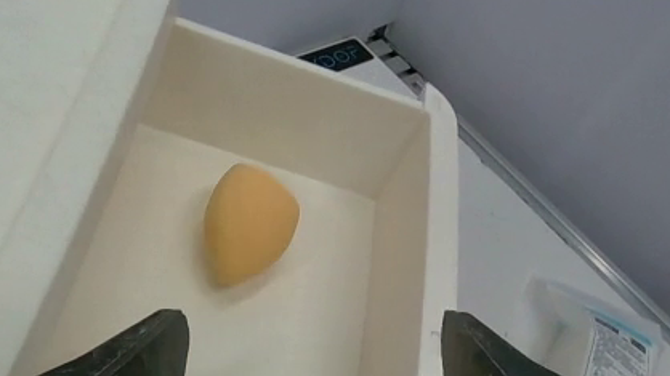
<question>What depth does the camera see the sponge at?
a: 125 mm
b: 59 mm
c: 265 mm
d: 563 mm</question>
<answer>c</answer>
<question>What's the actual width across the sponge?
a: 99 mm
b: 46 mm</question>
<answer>b</answer>
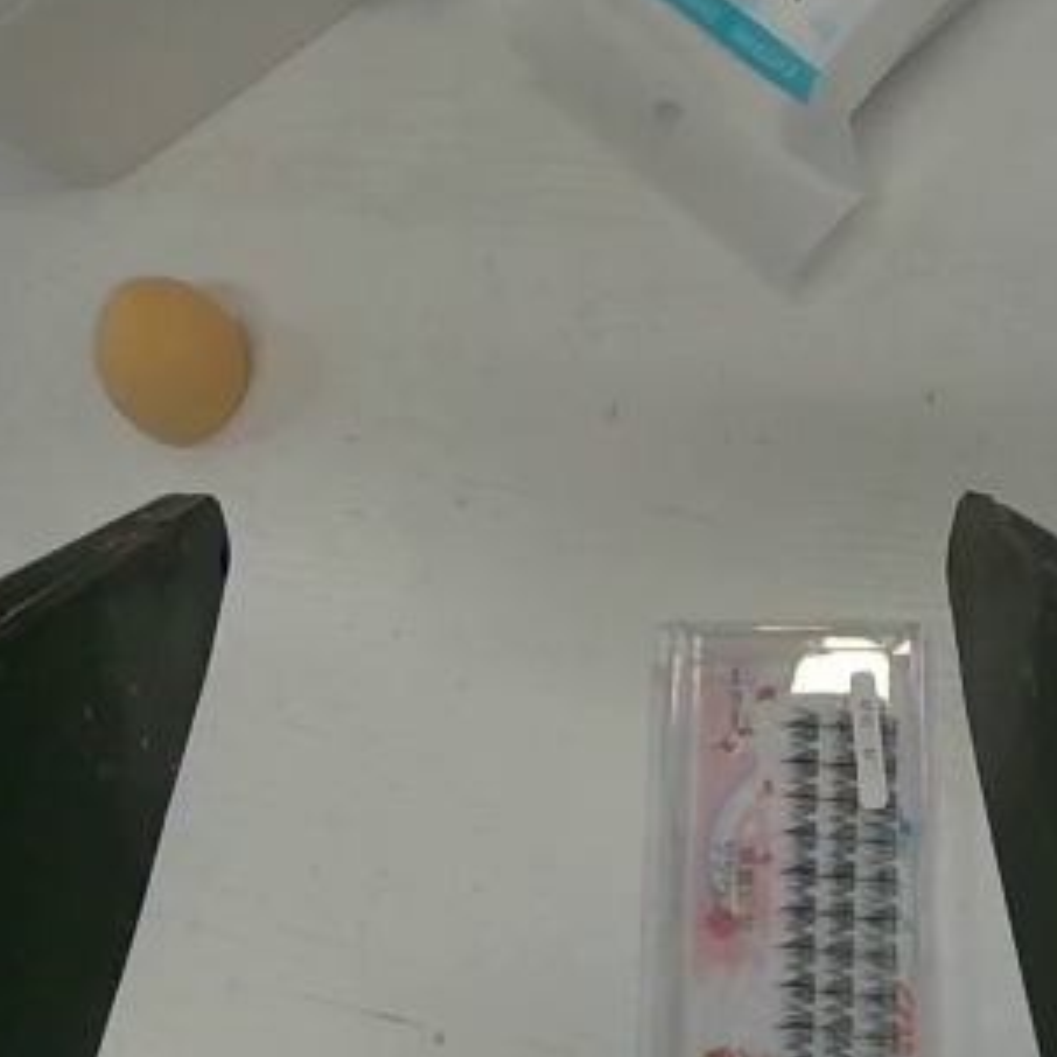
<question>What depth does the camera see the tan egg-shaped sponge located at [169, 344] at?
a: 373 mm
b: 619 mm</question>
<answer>a</answer>
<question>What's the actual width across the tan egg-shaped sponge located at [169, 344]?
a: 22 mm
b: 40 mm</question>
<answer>b</answer>
